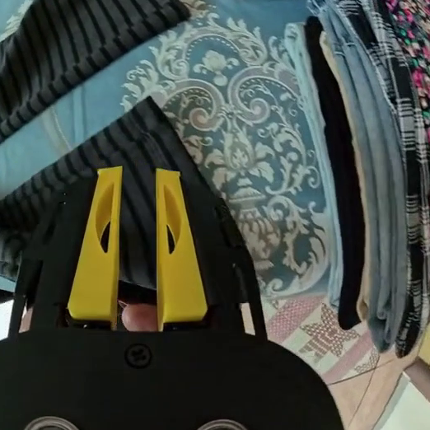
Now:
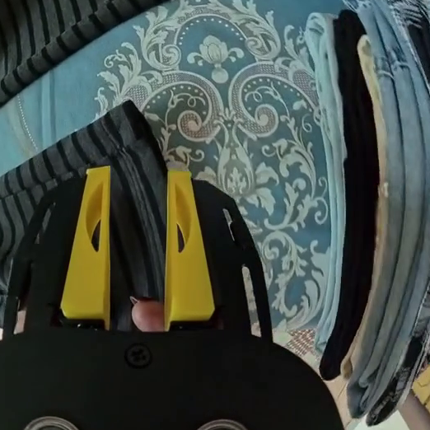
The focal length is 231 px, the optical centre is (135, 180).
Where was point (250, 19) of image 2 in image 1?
[241, 35]
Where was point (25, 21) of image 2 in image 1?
[55, 44]
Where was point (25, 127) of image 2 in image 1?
[59, 130]
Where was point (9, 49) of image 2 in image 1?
[42, 68]
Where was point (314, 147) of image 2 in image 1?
[300, 126]
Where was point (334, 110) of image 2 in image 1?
[311, 94]
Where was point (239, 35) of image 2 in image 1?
[233, 48]
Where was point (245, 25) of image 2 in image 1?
[237, 40]
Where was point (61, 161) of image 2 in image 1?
[94, 152]
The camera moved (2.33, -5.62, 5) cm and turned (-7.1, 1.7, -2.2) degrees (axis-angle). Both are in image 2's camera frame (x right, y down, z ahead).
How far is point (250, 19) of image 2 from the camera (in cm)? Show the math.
Match in image 1: (241, 35)
Lens distortion: too large to triangulate
Estimated depth ≈ 21.2 cm
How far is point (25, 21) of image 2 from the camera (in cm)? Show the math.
Match in image 1: (55, 44)
Lens distortion: too large to triangulate
Estimated depth ≈ 29.4 cm
